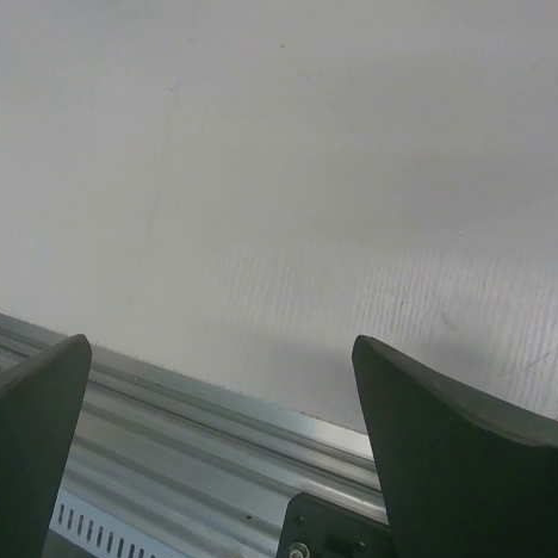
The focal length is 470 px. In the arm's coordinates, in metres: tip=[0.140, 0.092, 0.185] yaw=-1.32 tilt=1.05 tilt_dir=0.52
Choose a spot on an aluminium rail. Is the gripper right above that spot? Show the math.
Aluminium rail: pixel (197, 441)
Going straight down, the gripper lands at: (336, 344)
Offset right in the picture ≈ -0.107 m
Offset up in the picture ≈ -0.073 m
Picture right, in the arm's axes = (cos(yaw), sin(yaw)) = (cos(-1.32), sin(-1.32)) = (0.248, -0.969)
Picture up, in the arm's axes = (-sin(yaw), cos(yaw)) = (0.969, 0.248)
Move = offset right × picture right + offset up × picture up = -0.107 × (0.248, -0.969) + (-0.073) × (0.969, 0.248) = (-0.097, 0.086) m
New position = tip + move = (0.140, 0.092) + (-0.097, 0.086) = (0.043, 0.178) m
Distance to move = √((-0.097)² + 0.086²) = 0.130 m
Lined up (within 0.02 m)? 0.130 ≥ 0.02, so no
